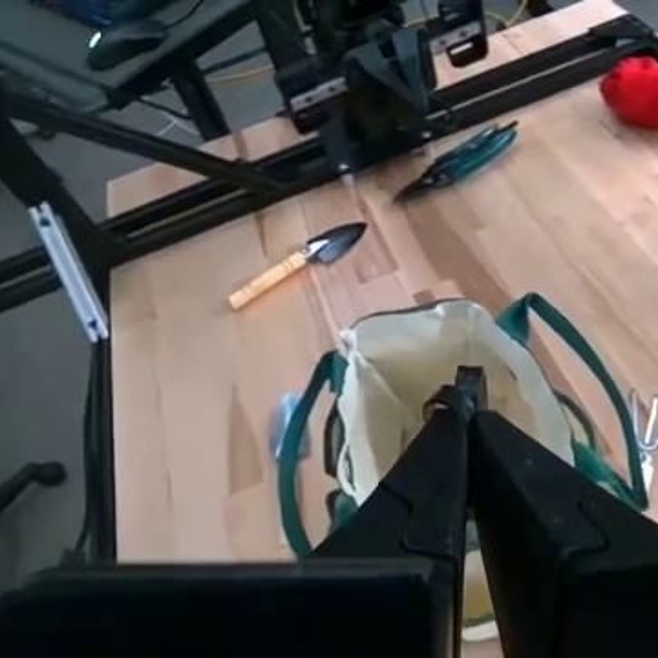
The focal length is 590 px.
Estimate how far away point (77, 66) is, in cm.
90.7
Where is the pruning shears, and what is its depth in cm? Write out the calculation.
Pixel: (452, 163)
Endpoints: (395, 201), (516, 129)
Size in the image = √((516 - 395)² + (201 - 129)²) = 141 px
Physical size ≈ 16.8 cm
Distance from the camera = focal length × physical size / size in the image = 590 × 16.8 / 141 = 70.3 cm
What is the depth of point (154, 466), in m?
0.538
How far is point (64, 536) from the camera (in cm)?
146.4
